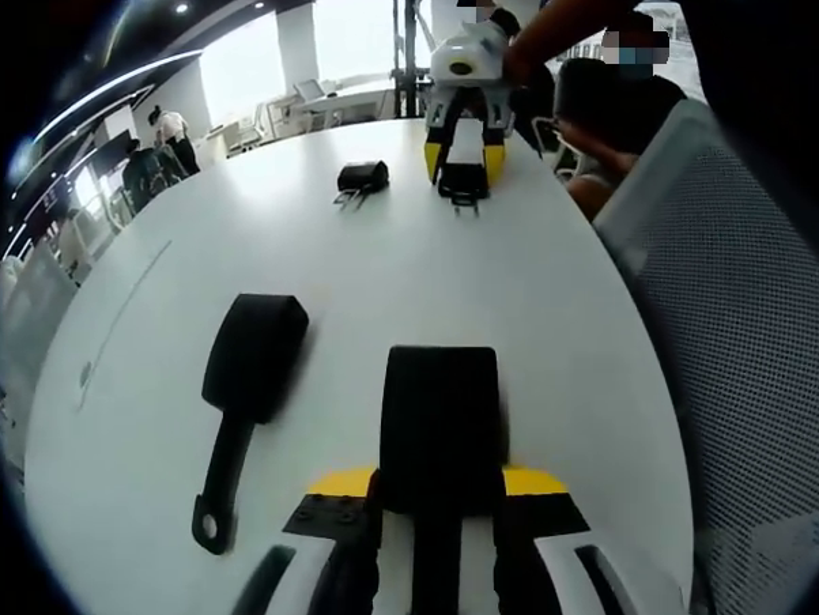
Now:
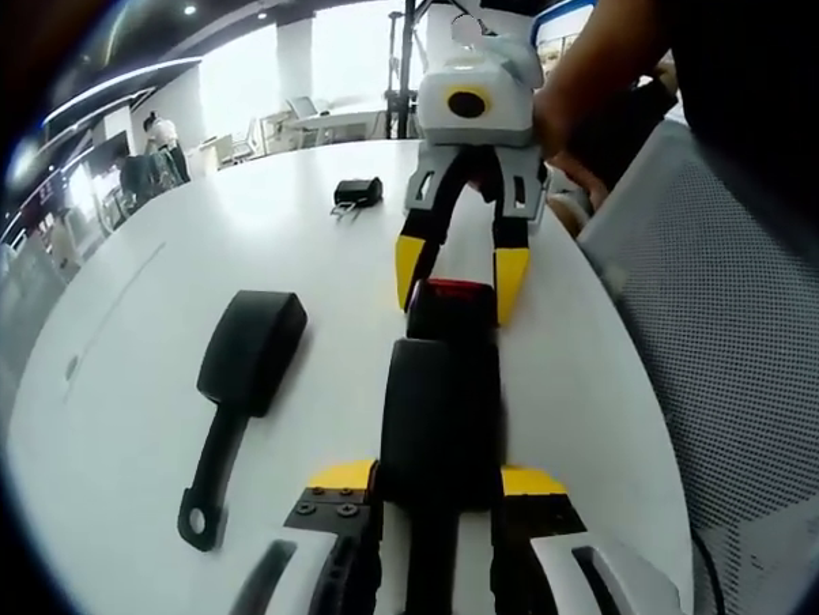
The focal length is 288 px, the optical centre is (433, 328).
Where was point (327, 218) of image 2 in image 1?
[330, 207]
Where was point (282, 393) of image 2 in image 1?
[286, 397]
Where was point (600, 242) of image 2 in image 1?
[617, 225]
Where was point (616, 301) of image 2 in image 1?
[635, 288]
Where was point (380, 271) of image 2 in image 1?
[384, 262]
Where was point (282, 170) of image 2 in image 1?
[286, 158]
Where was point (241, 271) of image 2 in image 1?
[246, 265]
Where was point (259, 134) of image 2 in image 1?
[266, 119]
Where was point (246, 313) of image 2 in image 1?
[246, 319]
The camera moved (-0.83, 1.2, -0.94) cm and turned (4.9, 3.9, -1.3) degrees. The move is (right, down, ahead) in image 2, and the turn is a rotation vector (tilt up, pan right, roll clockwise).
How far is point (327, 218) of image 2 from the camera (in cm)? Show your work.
In image 1: (330, 207)
Lens distortion: too large to triangulate
Estimated depth: about 28.3 cm
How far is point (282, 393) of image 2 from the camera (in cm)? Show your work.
In image 1: (286, 397)
Lens distortion: too large to triangulate
Estimated depth: about 14.4 cm
